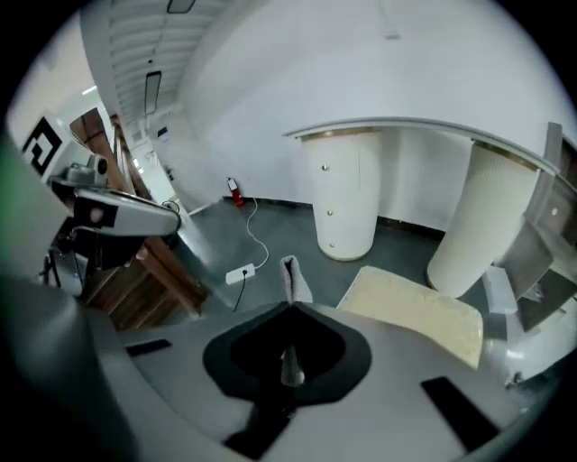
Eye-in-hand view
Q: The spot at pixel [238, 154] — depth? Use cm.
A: about 161.5 centimeters
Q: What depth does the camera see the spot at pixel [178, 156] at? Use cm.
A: about 204.2 centimeters
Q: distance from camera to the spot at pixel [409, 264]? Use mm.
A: about 695 millimeters
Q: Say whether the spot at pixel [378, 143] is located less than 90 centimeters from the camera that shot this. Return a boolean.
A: true
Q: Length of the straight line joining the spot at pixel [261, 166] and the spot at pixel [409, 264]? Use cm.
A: about 171.3 centimeters
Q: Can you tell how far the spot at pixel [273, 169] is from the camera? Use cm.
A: about 141.5 centimeters
